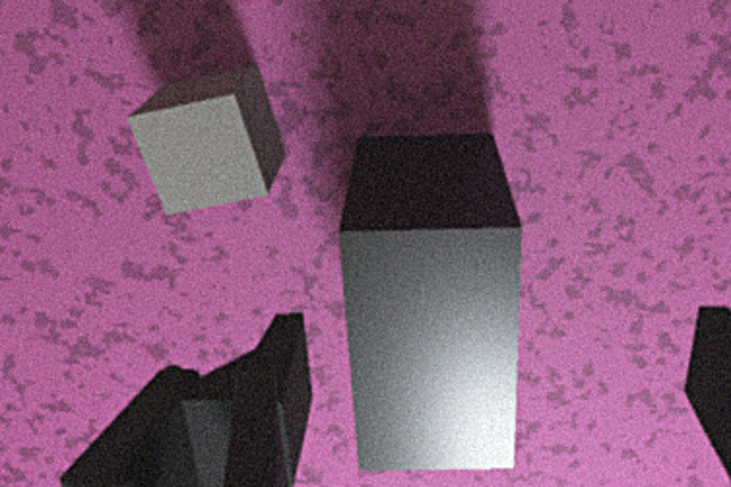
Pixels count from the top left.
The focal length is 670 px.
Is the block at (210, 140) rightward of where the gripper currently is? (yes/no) No
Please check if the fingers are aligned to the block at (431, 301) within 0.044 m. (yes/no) Yes
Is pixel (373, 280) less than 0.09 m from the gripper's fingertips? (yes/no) Yes
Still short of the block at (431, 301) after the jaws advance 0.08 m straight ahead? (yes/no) No
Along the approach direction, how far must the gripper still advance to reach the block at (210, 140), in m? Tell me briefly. Looks like 0.09 m.
